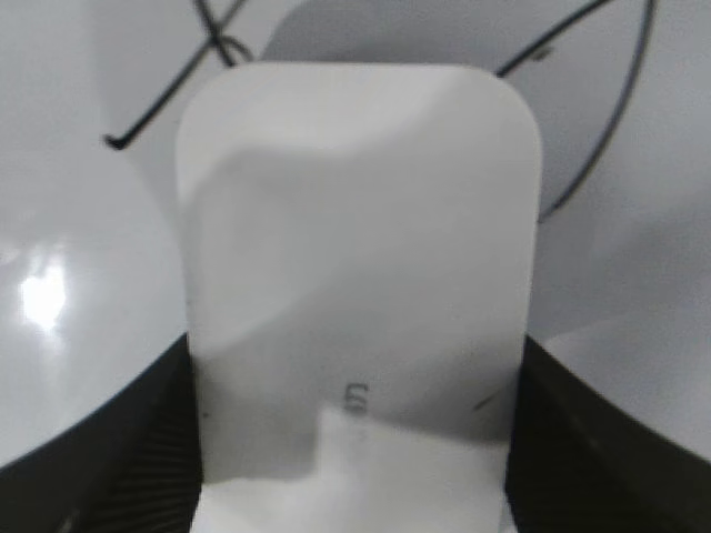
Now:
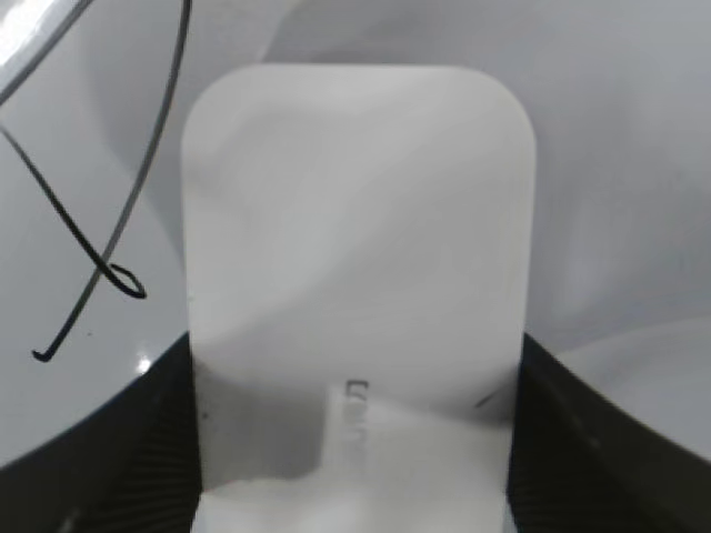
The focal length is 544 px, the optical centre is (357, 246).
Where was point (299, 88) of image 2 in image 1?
moved
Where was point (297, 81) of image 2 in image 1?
moved
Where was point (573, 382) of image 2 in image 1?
on the gripper
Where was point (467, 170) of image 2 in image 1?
out of view
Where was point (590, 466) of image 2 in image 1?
on the gripper
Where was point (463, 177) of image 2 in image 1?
out of view
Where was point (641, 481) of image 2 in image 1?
on the gripper
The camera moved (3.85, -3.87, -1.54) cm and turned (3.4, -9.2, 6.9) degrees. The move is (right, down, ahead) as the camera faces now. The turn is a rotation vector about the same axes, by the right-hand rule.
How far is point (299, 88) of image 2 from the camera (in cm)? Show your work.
In image 1: it moved, so can't triangulate
Depth ≈ 8.8 cm
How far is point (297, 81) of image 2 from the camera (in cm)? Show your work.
In image 1: it moved, so can't triangulate
Depth ≈ 8.8 cm
